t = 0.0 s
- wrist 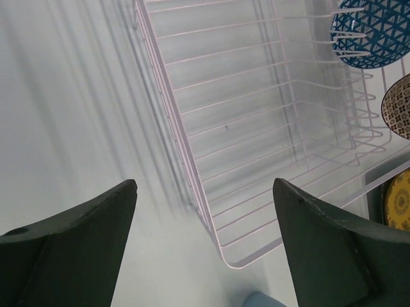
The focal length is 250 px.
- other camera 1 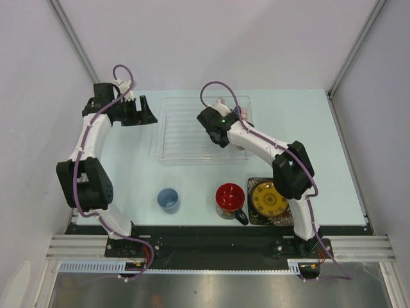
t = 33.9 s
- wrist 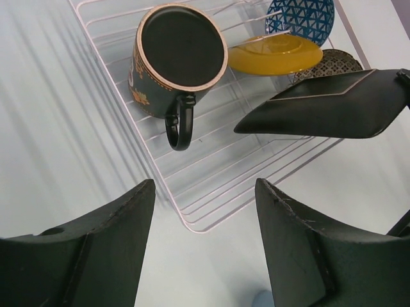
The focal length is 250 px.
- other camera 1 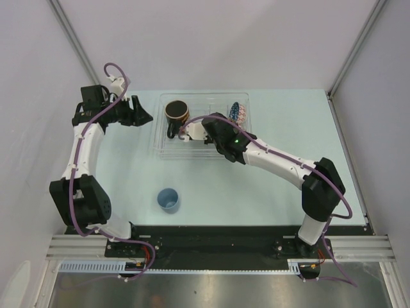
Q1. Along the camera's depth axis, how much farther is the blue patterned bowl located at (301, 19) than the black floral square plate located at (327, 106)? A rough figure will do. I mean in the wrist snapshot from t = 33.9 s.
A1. Approximately 15 cm.

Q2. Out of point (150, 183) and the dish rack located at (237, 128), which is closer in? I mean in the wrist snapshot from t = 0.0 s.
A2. Point (150, 183), it seems.

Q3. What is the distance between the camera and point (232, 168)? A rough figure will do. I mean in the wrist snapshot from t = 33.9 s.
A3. It's about 40 cm away.

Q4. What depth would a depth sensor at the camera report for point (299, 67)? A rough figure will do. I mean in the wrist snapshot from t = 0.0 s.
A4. 40 cm from the camera.

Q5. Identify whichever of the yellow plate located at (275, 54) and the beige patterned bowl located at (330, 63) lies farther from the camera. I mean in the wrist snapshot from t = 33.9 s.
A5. It's the beige patterned bowl.

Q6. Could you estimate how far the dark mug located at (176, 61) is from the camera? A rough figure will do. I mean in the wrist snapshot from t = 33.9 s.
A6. Maybe 26 cm.

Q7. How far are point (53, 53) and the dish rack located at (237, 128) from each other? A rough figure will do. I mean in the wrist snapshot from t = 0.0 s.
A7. Just about 24 cm.

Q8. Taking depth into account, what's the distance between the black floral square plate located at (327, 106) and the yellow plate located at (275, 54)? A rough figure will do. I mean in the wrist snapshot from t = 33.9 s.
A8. About 12 cm, straight-line.

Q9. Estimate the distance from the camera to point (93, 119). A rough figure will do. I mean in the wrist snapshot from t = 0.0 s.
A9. It's about 28 cm away.

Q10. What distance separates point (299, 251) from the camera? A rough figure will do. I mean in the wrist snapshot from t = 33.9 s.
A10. Roughly 8 cm.

